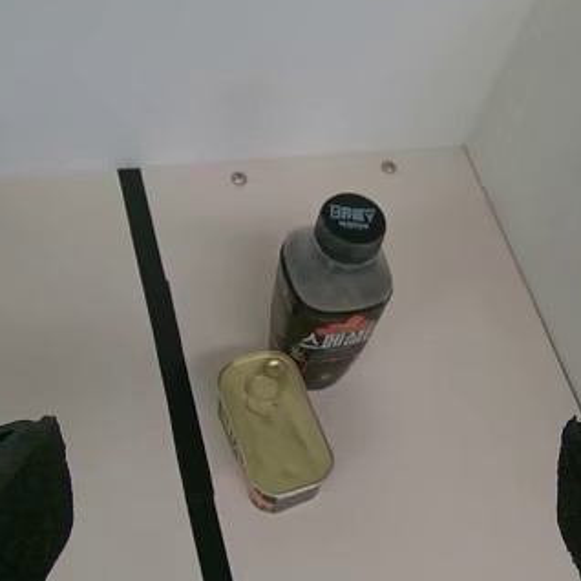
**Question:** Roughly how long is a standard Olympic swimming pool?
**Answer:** An Olympic swimming pool is 50 metres long.

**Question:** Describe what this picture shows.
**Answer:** A dark bottle with a black cap and a gold-topped rectangular can sit on a pale surface beside a black stripe, with dark gripper parts at the left and right edges.

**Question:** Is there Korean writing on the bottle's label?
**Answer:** Yes, there is.

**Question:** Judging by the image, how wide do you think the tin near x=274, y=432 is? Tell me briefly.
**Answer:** Something like 6 centimeters.

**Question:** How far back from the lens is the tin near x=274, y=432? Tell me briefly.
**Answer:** About 47 centimeters.

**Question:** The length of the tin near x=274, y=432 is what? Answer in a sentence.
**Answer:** I'd guess 11 centimeters.

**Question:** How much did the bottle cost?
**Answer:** The photo doesn't show a price, so I can't tell what the bottle cost.

